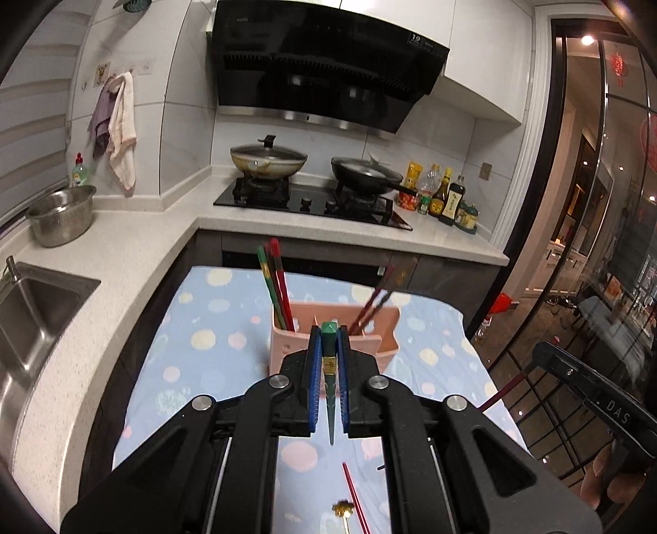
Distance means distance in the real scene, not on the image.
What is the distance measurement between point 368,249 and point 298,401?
2.683 feet

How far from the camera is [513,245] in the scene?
3.301 feet

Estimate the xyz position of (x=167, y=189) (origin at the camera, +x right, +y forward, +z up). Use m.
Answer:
(-0.545, 0.700, 0.262)

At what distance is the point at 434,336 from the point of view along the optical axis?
546mm

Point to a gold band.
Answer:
(329, 370)

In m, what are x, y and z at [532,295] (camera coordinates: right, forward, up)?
(2.657, 2.496, -0.370)

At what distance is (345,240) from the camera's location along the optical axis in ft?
2.707

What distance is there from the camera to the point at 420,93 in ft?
2.761

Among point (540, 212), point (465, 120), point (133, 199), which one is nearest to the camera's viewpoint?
point (133, 199)

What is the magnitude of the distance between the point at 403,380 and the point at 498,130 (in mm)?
1374

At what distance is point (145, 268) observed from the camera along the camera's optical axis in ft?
1.431

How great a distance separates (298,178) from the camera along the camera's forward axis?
124.8cm

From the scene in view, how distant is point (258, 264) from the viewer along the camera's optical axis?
0.843 meters

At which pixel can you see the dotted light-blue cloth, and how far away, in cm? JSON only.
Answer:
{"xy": [197, 329], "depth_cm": 41.4}

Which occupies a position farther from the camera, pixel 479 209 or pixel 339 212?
pixel 479 209

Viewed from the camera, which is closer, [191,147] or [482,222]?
[191,147]

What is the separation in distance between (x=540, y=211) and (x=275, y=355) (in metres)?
2.375

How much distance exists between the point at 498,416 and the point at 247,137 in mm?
1427

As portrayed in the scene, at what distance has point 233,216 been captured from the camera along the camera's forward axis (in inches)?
29.48
